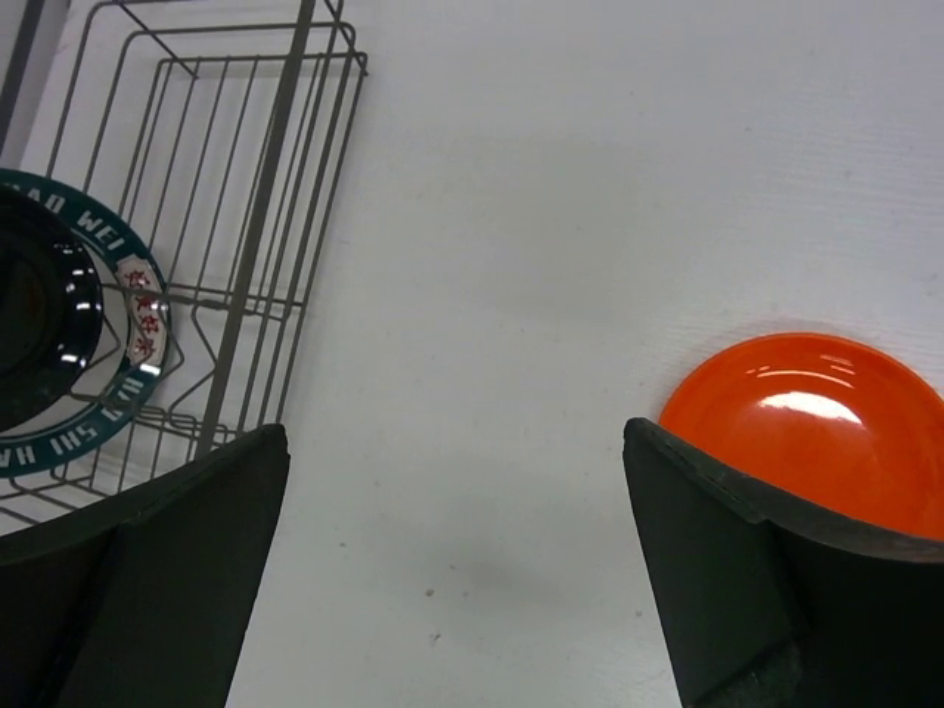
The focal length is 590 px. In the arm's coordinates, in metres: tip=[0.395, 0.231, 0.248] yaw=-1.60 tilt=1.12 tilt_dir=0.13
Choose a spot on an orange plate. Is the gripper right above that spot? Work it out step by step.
Orange plate: pixel (814, 413)
Where the gripper would land: (585, 465)
Gap right in the picture ≈ 0.125 m
Gap up in the picture ≈ 0.023 m
Picture right, in the arm's axes = (cos(yaw), sin(yaw)) = (cos(-1.60), sin(-1.60)) = (-0.029, -1.000)
Picture up, in the arm's axes = (-sin(yaw), cos(yaw)) = (1.000, -0.029)
Move = gap right × picture right + gap up × picture up = 0.125 × (-0.029, -1.000) + 0.023 × (1.000, -0.029) = (0.019, -0.126) m
New position = tip + move = (0.395, 0.231) + (0.019, -0.126) = (0.414, 0.105) m
Length of the move = √(0.019² + (-0.126)²) = 0.127 m
Lined up (within 0.02 m)? 0.127 ≥ 0.02, so no
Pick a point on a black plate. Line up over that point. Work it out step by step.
Black plate: pixel (50, 286)
Where the gripper would land: (585, 465)
Gap right in the picture ≈ -0.304 m
Gap up in the picture ≈ 0.110 m
Picture right, in the arm's axes = (cos(yaw), sin(yaw)) = (cos(-1.60), sin(-1.60)) = (-0.029, -1.000)
Picture up, in the arm's axes = (-sin(yaw), cos(yaw)) = (1.000, -0.029)
Move = gap right × picture right + gap up × picture up = -0.304 × (-0.029, -1.000) + 0.110 × (1.000, -0.029) = (0.119, 0.301) m
New position = tip + move = (0.395, 0.231) + (0.119, 0.301) = (0.514, 0.532) m
Length of the move = √(0.119² + 0.301²) = 0.324 m
Already lined up (within 0.02 m)? 0.324 ≥ 0.02, so no
